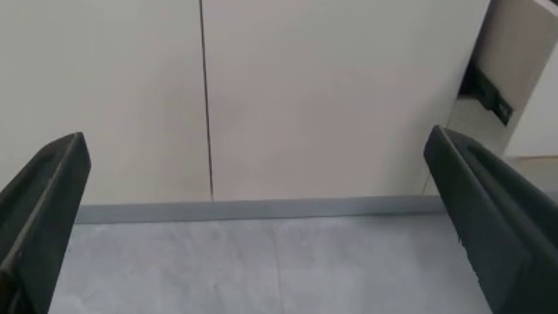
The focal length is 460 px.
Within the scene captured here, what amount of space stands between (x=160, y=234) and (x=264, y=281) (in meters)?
0.242

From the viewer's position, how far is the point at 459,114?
2.704ft

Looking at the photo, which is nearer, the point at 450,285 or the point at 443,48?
the point at 443,48

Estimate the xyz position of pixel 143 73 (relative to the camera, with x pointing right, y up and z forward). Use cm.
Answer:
(-21.0, 12.9, 69.0)

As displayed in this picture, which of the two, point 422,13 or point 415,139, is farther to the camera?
point 415,139

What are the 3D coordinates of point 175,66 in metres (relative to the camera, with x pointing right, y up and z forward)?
(-0.159, 0.139, 0.691)

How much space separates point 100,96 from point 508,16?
613mm

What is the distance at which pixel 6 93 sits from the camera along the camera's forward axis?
0.673 m

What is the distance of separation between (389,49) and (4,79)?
0.590 meters

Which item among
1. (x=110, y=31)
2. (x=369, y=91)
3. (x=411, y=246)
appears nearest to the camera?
(x=110, y=31)

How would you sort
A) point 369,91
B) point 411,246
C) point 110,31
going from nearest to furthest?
point 110,31 < point 369,91 < point 411,246

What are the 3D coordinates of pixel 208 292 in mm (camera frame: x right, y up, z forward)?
(-137, -260, 864)

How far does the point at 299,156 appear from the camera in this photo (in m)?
0.842

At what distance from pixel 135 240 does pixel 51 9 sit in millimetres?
505

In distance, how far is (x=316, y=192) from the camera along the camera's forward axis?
91.0 cm

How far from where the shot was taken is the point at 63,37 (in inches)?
24.88

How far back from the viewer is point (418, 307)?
2.861 ft

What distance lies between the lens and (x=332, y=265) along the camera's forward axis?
930 mm

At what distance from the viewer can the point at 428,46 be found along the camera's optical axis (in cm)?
72.9

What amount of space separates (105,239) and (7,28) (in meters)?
0.479

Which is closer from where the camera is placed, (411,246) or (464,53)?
(464,53)

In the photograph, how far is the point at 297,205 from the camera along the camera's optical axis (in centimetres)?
99.3

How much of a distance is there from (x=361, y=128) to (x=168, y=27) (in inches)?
14.53
